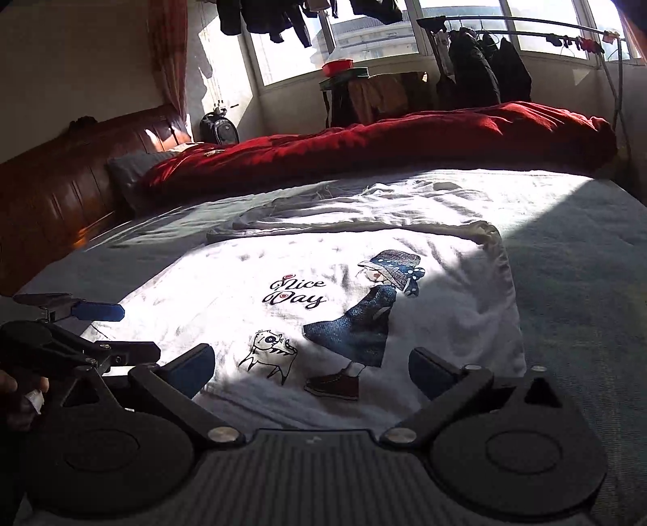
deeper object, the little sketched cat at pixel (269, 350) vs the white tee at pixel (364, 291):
The white tee
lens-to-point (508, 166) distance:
56.8 centimetres
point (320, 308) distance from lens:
26.1 centimetres
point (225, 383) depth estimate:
20.9 centimetres
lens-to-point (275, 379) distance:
20.7 centimetres
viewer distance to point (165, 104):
150.5 centimetres
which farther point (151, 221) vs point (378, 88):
Point (378, 88)
